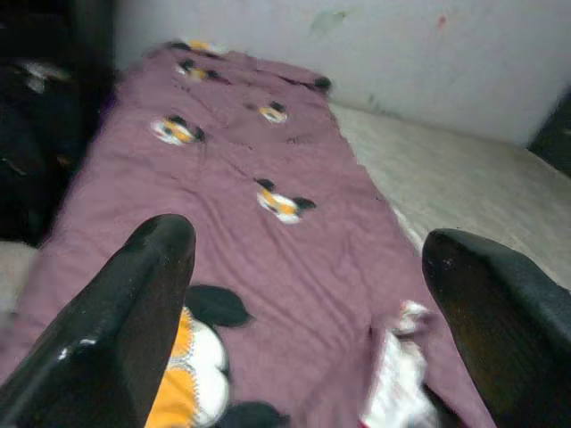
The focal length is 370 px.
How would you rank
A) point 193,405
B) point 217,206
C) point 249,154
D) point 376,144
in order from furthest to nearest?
point 376,144 > point 249,154 > point 217,206 > point 193,405

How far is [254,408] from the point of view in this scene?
0.377m

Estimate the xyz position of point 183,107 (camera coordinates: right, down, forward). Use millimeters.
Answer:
(-270, -279, 940)

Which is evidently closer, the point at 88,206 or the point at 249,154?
the point at 88,206

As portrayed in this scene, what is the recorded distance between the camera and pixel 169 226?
0.295 feet

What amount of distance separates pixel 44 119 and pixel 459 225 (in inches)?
45.14

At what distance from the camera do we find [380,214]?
0.795 metres

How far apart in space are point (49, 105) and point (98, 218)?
63.5 centimetres

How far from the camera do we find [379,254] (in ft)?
2.206

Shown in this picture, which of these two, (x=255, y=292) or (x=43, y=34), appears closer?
(x=255, y=292)

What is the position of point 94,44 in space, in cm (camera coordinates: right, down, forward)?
(-53.9, -47.8, 101.0)

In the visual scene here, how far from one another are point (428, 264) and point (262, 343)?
38.4 cm

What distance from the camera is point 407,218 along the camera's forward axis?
0.865 meters

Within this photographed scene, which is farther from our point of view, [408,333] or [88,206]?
[88,206]

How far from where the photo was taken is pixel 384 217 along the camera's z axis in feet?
2.612

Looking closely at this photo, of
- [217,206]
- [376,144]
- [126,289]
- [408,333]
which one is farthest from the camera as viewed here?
[376,144]

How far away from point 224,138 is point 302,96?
467 millimetres

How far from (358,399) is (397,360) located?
7.0 centimetres

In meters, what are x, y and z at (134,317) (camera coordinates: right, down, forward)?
(-0.026, 0.018, 0.062)

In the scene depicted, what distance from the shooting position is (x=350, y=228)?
720 millimetres

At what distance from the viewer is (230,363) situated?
42.0 centimetres

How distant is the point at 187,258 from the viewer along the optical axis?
95mm

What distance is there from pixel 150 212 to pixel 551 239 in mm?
1045
